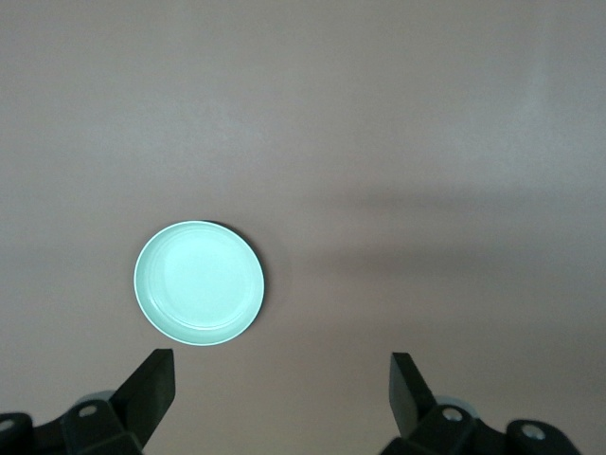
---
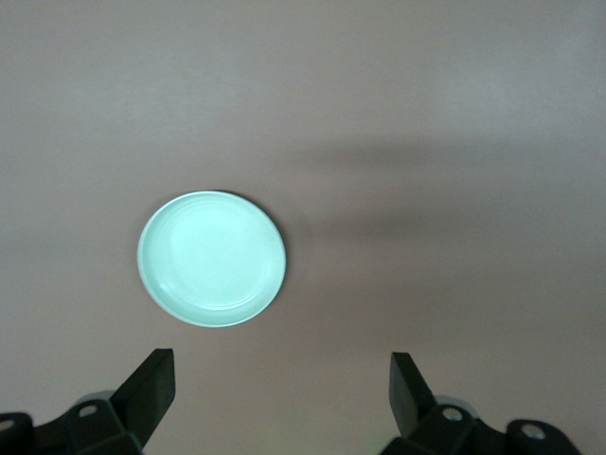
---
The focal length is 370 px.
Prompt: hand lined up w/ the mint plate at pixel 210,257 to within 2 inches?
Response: no

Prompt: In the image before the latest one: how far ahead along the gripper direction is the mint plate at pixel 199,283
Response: 16.3 inches

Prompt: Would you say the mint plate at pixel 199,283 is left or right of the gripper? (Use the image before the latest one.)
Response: left

